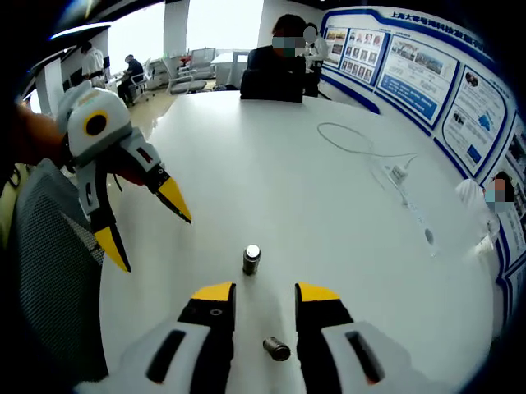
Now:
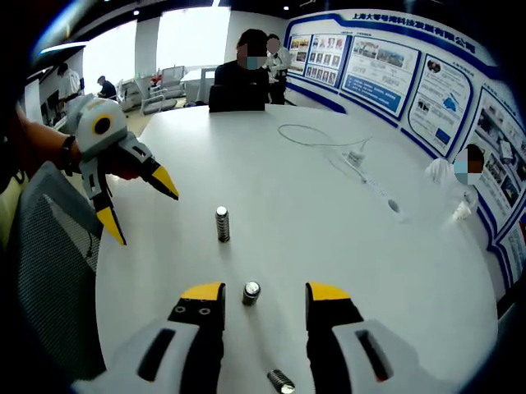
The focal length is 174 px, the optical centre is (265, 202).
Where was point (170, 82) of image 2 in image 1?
[200, 63]
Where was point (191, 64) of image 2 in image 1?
[222, 47]
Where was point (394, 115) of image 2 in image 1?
[429, 123]
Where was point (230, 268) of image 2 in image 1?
[253, 308]
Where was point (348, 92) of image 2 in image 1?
[383, 91]
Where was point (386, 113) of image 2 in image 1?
[421, 120]
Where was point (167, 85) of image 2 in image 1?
[196, 66]
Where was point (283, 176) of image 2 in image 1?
[323, 191]
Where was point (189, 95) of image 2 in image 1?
[219, 78]
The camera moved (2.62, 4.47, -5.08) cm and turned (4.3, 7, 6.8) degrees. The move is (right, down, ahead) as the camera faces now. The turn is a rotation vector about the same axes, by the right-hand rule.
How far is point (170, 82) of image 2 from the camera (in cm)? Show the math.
Match in image 1: (200, 63)
Lens distortion: too large to triangulate
Depth by eye ≈ 215.5 cm
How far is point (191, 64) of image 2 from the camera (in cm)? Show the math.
Match in image 1: (222, 47)
Lens distortion: too large to triangulate
Depth by eye ≈ 284.1 cm
